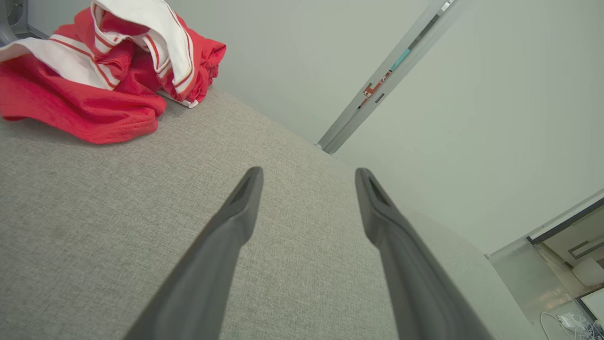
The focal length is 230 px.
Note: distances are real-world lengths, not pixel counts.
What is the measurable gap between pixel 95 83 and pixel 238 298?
0.247 m

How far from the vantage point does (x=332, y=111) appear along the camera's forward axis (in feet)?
2.438

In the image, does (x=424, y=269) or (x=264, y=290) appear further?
(x=264, y=290)

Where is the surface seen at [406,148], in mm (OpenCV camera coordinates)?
(366, -45, 803)

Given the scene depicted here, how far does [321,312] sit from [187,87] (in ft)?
0.957

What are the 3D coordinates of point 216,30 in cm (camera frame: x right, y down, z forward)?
(-23.5, -36.3, 63.3)

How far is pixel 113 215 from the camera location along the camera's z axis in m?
0.179

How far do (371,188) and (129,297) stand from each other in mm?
177

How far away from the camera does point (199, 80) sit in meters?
0.339

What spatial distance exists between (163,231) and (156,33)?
20.1cm

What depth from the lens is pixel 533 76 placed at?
652mm

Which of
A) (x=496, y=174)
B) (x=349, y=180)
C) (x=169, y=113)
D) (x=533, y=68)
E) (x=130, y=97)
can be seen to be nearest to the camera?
(x=130, y=97)

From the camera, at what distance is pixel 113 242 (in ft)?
0.545

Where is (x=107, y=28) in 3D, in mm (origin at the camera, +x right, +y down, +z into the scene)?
(-193, -132, 220)

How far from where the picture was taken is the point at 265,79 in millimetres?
699

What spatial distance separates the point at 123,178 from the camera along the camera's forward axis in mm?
202

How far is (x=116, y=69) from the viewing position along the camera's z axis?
22.4 centimetres

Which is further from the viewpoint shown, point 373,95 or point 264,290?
point 373,95

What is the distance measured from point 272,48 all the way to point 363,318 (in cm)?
65.3

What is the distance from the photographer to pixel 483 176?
85.1cm

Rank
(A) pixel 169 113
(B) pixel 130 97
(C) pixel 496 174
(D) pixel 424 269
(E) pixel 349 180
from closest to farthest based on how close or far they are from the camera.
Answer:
(D) pixel 424 269 < (B) pixel 130 97 < (A) pixel 169 113 < (E) pixel 349 180 < (C) pixel 496 174

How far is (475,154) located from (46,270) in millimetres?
1026

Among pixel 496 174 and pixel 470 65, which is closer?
pixel 470 65
